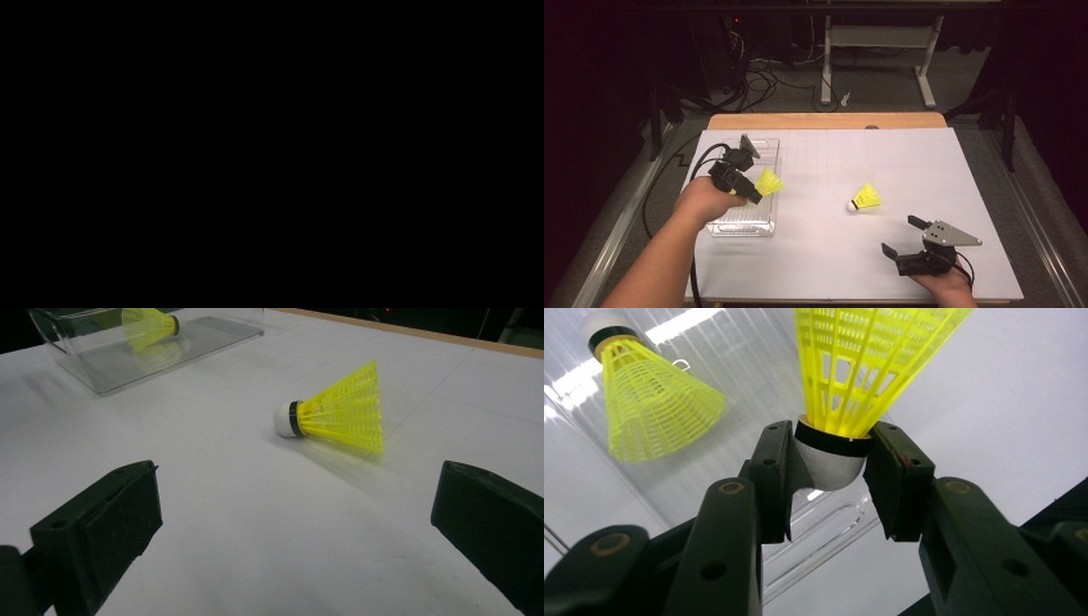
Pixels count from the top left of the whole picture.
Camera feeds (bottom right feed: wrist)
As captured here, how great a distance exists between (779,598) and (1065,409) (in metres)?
0.292

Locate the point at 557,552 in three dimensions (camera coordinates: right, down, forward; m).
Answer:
(-0.175, 0.062, 0.188)

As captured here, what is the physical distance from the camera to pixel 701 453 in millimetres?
194

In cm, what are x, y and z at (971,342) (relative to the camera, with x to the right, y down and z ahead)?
(12.3, -9.4, 21.7)

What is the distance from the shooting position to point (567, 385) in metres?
0.174

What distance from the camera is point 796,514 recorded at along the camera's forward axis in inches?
8.36

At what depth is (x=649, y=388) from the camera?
0.506 ft

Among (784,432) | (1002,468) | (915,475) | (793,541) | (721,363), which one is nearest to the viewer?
(915,475)

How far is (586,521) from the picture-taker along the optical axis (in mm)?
188

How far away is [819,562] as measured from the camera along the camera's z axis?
0.222m

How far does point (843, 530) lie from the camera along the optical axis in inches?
8.72

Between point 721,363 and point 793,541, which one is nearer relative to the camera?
point 721,363

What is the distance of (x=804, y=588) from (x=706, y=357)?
18.7 centimetres

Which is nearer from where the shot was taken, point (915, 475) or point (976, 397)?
point (915, 475)

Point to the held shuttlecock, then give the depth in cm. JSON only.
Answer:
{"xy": [852, 405], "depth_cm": 8.9}

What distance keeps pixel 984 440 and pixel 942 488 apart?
19.3cm

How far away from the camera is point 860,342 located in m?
0.078

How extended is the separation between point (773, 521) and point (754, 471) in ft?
0.052
